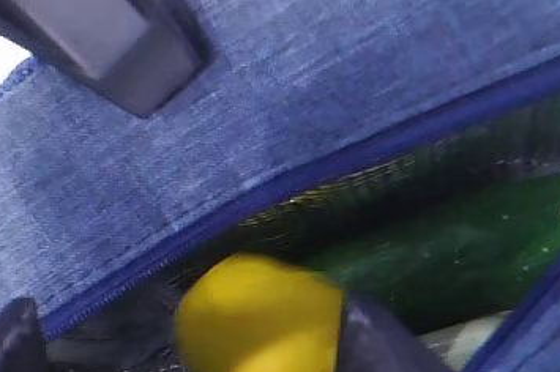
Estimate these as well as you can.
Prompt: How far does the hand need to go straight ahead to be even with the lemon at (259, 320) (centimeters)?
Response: 8.4 cm

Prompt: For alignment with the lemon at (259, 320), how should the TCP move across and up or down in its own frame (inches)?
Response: Right 0.9 in / down 2.1 in

